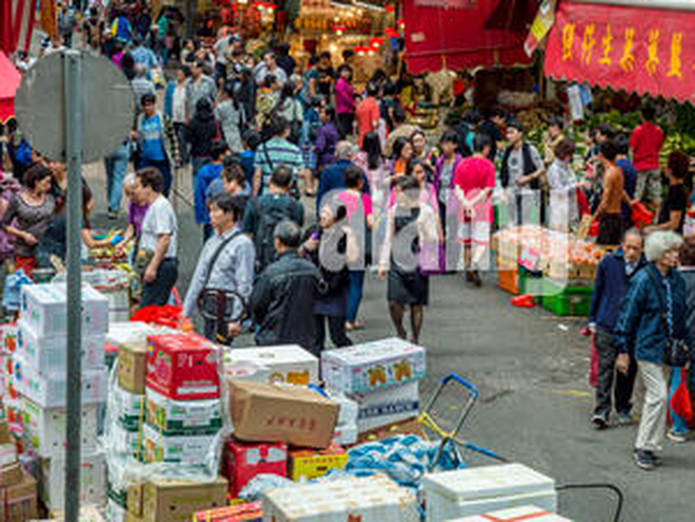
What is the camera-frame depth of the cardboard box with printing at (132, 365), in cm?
798.4
